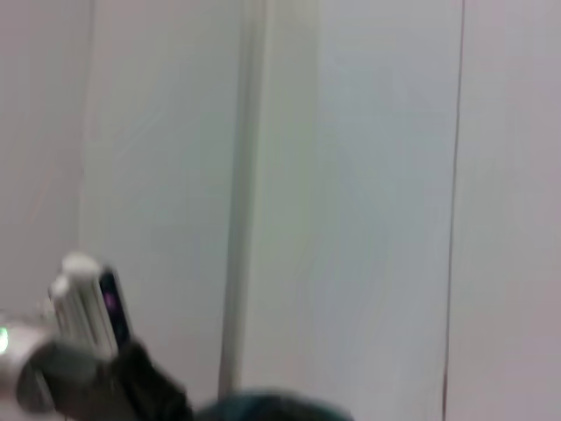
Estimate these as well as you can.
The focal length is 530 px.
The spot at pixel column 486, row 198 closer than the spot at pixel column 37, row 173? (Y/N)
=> Y
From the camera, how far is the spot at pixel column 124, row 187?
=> around 136.6 cm
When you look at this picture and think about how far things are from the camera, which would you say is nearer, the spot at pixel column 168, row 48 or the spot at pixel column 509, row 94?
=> the spot at pixel column 509, row 94
